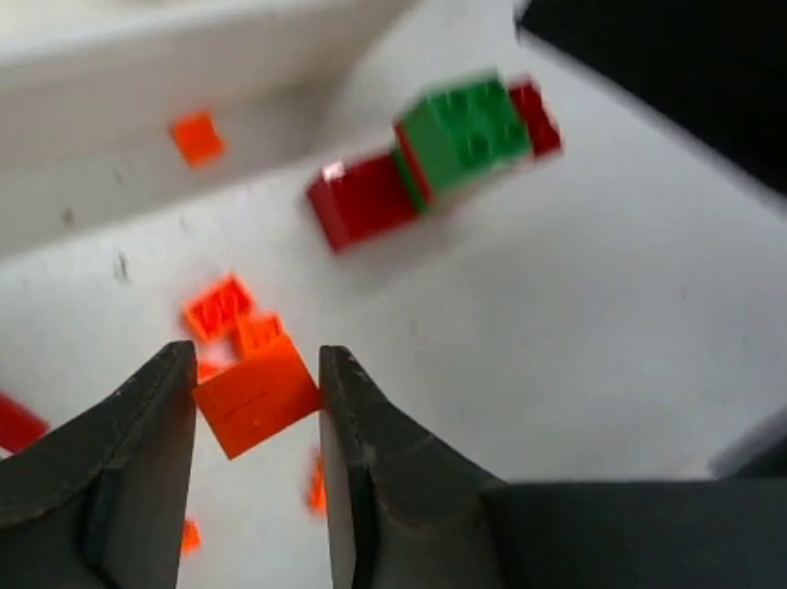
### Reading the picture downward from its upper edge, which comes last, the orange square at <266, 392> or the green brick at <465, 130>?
The orange square.

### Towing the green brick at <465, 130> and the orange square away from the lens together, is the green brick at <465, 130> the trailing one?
No.

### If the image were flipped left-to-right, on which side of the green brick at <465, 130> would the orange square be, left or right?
Right.

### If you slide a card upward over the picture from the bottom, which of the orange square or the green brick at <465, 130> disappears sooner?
The orange square.

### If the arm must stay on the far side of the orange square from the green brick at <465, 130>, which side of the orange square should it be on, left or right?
Left.

